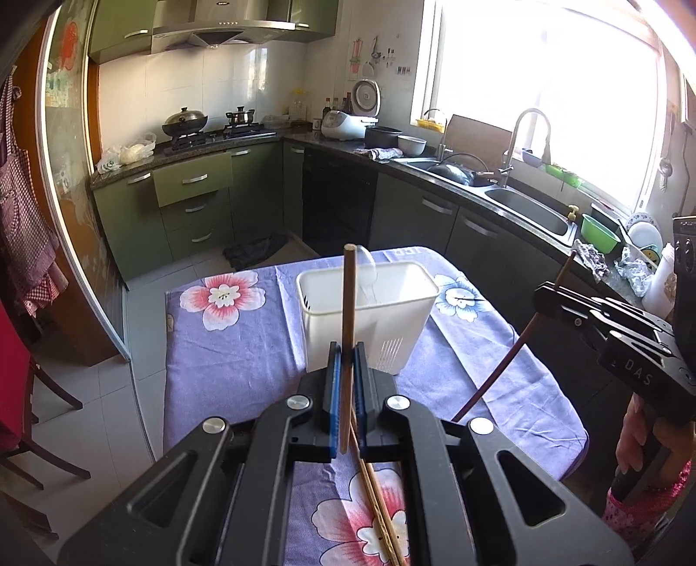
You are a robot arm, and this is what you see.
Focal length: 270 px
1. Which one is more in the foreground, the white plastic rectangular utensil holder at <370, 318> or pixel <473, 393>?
the white plastic rectangular utensil holder at <370, 318>
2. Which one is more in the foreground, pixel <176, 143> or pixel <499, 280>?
pixel <499, 280>
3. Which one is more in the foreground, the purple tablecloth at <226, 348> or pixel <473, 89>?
the purple tablecloth at <226, 348>
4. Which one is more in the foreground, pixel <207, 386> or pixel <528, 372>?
pixel <207, 386>
